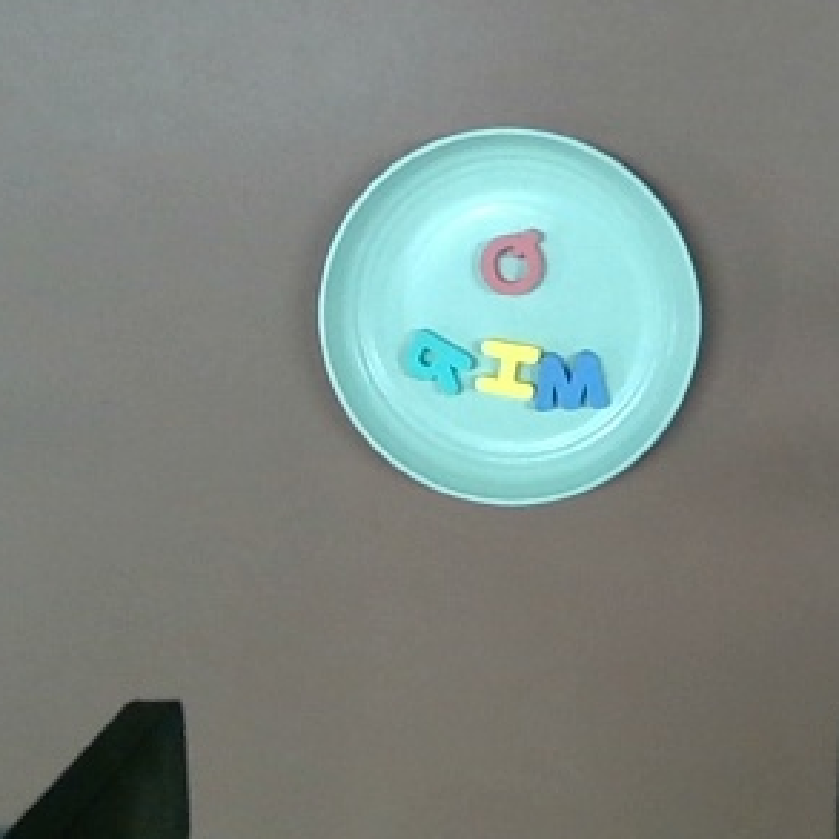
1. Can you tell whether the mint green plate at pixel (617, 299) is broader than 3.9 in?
yes
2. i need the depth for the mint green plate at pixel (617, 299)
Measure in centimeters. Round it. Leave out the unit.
60
